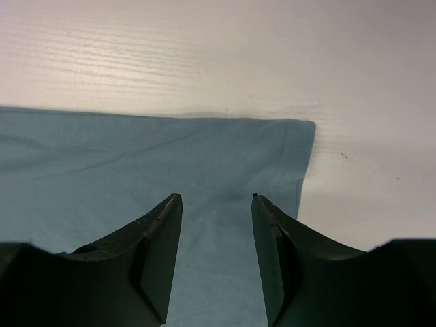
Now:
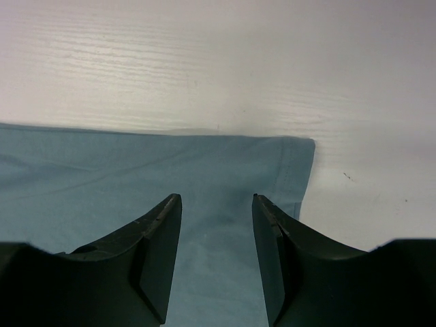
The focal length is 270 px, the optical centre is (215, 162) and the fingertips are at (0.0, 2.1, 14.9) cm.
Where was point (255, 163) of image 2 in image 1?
[260, 143]
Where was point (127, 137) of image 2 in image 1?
[142, 120]
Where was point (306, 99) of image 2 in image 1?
[308, 85]
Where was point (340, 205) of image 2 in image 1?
[338, 182]
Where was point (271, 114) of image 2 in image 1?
[275, 98]
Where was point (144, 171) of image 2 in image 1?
[157, 152]
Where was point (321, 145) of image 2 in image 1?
[321, 127]
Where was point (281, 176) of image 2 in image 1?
[284, 154]
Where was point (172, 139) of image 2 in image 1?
[184, 122]
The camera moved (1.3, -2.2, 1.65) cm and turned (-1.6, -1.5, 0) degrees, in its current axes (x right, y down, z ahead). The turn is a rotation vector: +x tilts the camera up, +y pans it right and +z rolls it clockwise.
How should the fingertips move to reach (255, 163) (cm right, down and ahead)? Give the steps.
Match in image 1: (260, 143)
Lens distortion: small
Corrected for the turn = (260, 143) rotated by (1.6, 1.5, 0) degrees = (267, 135)
Shift in y = 135 − 163 = -28 px
Pixels from centre = 135 − 162 = -27 px
Depth = (focal length × move down − pixels from centre × move ahead) ÷ shift = (270 × (-2.2) − (-27) × 1.65) ÷ (-28) = (-594 − (-44.55)) ÷ (-28) = -549.45 ÷ (-28) = 19.6 cm
Right of the camera = (x − centre x) × depth ÷ focal length = (255 − 215) × 19.6 ÷ 270 = 2.9 cm
Down from the camera = (y − centre y) × depth ÷ focal length = (163 − 162) × 19.6 ÷ 270 = 0.1 cm
Offset = (right, down, depth) − fingertips = (2.9, 0.1, 19.6) − (0.0, 2.1, 14.9) = (2.9, -2.0, 4.7) cm
Would closing now pinch that exact spot? no
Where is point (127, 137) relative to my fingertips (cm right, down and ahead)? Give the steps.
Match in image 1: (142, 120)
Lens distortion: small
Corrected for the turn = (142, 120) rotated by (1.6, 1.5, 0) degrees = (149, 113)
Shift in y = 113 − 137 = -24 px
Pixels from centre = 113 − 162 = -49 px
Depth = (focal length × move down − pixels from centre × move ahead) ÷ shift = (270 × (-2.2) − (-49) × 1.65) ÷ (-24) = (-594 − (-80.85)) ÷ (-24) = -513.15 ÷ (-24) = 21.4 cm
Right of the camera = (x − centre x) × depth ÷ focal length = (127 − 215) × 21.4 ÷ 270 = -7.0 cm
Down from the camera = (y − centre y) × depth ÷ focal length = (137 − 162) × 21.4 ÷ 270 = -2.0 cm
Offset = (right, down, depth) − fingertips = (-7.0, -2.0, 21.4) − (0.0, 2.1, 14.9) = (-7.0, -4.1, 6.5) cm
Would closing now pinch that exact spot? no
